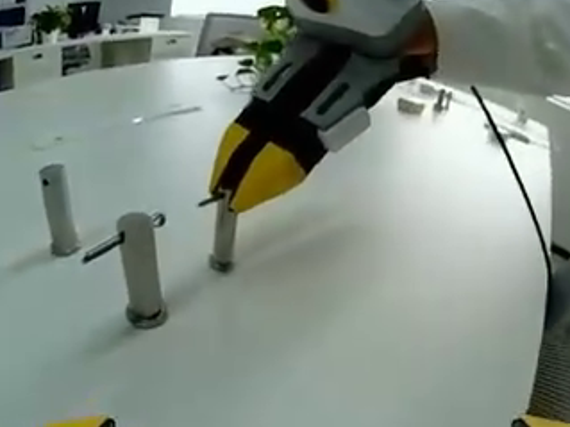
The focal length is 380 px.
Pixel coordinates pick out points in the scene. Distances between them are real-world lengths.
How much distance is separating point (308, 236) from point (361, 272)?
0.189 ft

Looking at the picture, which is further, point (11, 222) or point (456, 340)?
point (11, 222)

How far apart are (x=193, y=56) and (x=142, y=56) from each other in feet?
1.58

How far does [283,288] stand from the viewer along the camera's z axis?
0.832 feet

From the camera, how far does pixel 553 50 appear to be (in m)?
0.22

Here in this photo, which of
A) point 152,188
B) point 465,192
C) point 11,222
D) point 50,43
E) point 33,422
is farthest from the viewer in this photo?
point 50,43

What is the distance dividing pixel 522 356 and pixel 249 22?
7.611 ft

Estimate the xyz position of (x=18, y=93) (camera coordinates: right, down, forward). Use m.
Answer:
(-0.655, -0.316, 0.732)

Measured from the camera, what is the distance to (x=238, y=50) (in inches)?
76.69

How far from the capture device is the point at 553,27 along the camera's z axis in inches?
8.23

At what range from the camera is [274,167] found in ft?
0.72

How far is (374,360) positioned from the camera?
8.09 inches

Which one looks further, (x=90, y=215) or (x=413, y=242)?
(x=413, y=242)

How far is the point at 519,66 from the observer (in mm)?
233

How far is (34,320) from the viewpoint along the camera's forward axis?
0.631 ft

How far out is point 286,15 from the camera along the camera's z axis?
2.676 feet

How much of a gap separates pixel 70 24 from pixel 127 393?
3705 mm

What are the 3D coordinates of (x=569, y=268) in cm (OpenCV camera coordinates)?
(28.2, 4.7, 29.6)

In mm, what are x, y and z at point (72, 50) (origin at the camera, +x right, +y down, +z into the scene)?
(-2218, -1760, 3249)

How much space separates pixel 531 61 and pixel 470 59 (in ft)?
0.17

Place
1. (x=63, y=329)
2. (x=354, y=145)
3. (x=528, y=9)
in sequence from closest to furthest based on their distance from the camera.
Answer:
(x=63, y=329), (x=528, y=9), (x=354, y=145)

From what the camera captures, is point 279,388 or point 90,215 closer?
point 279,388

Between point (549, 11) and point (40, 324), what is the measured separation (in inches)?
16.45
